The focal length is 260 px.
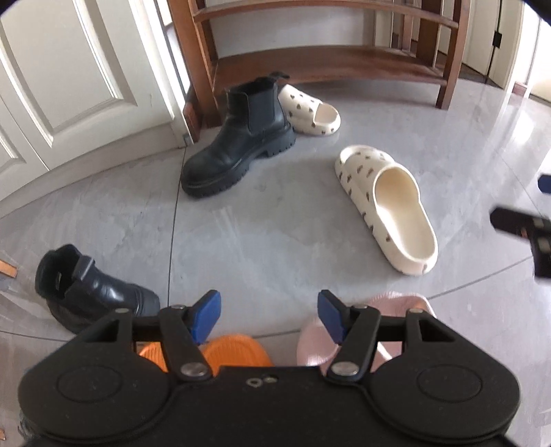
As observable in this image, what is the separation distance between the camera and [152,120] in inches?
17.83

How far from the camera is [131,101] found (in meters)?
0.408

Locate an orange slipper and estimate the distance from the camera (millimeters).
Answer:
(234, 354), 276 millimeters

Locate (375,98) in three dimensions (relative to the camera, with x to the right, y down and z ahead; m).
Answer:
(0.287, -0.379, 0.594)

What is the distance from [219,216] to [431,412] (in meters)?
0.404

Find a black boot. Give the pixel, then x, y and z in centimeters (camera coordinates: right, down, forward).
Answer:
[237, 137], at (-5.6, -16.8, 41.6)

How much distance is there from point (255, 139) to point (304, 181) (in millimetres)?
115

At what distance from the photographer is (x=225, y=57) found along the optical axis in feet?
2.109

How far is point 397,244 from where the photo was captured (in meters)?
0.323

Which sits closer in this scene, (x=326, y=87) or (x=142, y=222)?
(x=142, y=222)

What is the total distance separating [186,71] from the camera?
1.589ft

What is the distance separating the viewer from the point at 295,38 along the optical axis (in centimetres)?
62.8

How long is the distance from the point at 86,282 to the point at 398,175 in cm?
43.4

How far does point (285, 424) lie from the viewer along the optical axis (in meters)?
0.044

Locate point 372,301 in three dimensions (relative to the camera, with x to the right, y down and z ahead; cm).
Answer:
(12.6, 8.1, 29.5)

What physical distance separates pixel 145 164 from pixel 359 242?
0.483 metres

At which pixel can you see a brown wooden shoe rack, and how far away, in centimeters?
[327, 65], 52.9 centimeters

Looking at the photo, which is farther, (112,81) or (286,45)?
(286,45)

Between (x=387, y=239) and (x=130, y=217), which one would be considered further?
(x=130, y=217)

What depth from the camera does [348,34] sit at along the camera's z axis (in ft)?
2.027

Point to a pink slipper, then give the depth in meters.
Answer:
[395,306], 0.277 meters
